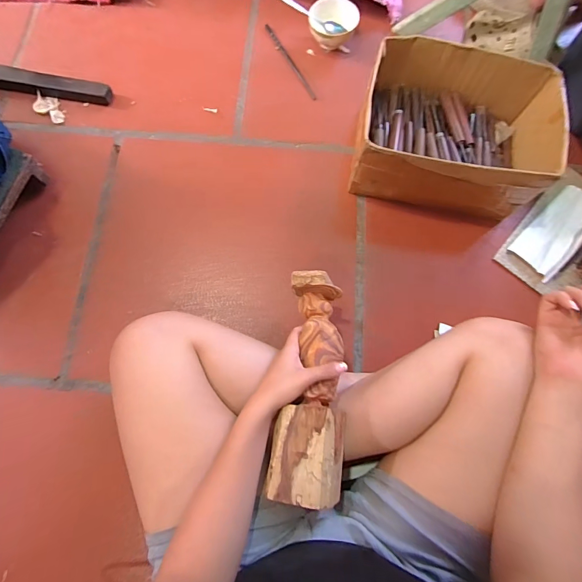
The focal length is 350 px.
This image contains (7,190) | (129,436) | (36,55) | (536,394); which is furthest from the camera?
(36,55)

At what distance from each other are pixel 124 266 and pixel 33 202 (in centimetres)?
22.0

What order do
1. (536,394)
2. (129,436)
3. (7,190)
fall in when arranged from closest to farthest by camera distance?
(536,394) → (129,436) → (7,190)

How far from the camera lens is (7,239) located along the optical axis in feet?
2.091

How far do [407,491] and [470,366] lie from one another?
0.586ft

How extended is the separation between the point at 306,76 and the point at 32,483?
3.094 ft

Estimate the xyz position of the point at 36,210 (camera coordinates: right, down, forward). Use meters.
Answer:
(-0.486, -0.155, 0.665)

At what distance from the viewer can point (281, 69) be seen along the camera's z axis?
782 millimetres

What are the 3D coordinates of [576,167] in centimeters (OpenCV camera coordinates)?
(56.8, -24.6, 69.1)

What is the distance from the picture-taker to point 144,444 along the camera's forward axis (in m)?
0.435

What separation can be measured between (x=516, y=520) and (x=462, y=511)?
54 millimetres

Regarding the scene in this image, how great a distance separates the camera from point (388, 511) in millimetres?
443

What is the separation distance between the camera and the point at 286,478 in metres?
0.424

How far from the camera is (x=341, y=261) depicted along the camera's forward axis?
2.209ft

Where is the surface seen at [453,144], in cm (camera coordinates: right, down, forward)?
(31.0, -28.0, 66.5)

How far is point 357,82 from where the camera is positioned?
74.9cm

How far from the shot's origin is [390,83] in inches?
27.53

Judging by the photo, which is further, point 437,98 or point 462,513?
point 437,98

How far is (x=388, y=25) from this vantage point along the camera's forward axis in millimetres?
809

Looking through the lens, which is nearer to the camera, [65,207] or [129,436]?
[129,436]

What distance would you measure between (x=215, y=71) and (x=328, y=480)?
0.838m

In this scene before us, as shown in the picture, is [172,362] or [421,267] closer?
[172,362]

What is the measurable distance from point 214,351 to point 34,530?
0.433m
